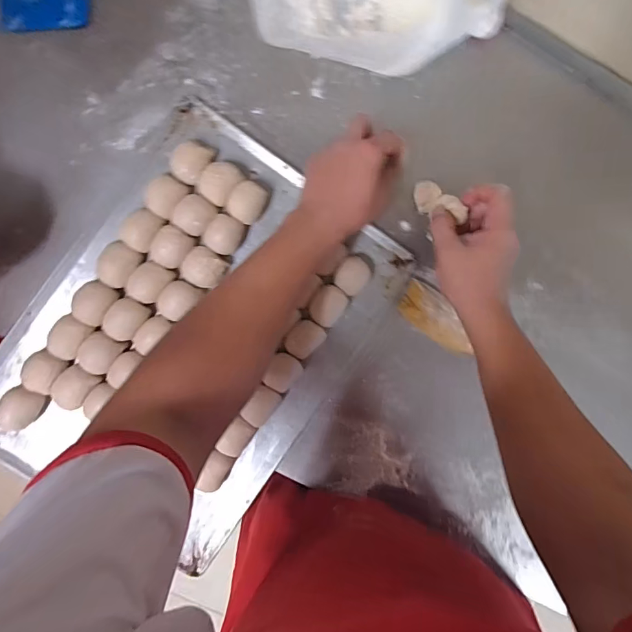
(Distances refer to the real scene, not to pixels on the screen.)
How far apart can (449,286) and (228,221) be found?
25.2 centimetres

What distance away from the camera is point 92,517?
0.232m

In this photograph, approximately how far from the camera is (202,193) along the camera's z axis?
1.518 feet

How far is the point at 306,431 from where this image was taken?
515 mm

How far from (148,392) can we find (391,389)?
29.1cm

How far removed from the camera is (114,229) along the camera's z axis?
0.484 metres

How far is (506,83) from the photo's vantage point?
46.0cm

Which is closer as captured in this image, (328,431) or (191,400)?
(191,400)

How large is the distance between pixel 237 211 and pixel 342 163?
139 millimetres

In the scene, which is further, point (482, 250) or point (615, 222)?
point (615, 222)

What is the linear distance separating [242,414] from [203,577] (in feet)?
0.669

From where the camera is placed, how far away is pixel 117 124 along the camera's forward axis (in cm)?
46.9

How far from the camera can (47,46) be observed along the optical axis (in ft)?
1.506

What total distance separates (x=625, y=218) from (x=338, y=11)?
449mm

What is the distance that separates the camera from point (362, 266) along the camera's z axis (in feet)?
1.569

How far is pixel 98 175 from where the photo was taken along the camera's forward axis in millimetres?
474

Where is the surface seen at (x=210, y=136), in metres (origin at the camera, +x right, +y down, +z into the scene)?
(-0.121, -0.209, 0.474)

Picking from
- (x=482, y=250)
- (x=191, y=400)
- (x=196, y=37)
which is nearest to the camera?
(x=191, y=400)

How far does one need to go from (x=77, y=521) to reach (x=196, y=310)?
165 mm

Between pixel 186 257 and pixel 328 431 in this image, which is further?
pixel 328 431

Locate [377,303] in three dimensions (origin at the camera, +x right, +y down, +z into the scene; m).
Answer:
(0.075, -0.017, 0.497)

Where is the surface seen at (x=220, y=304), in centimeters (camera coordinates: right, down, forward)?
(-7.7, -1.1, 34.6)

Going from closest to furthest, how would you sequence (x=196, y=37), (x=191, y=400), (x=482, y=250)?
(x=191, y=400)
(x=482, y=250)
(x=196, y=37)
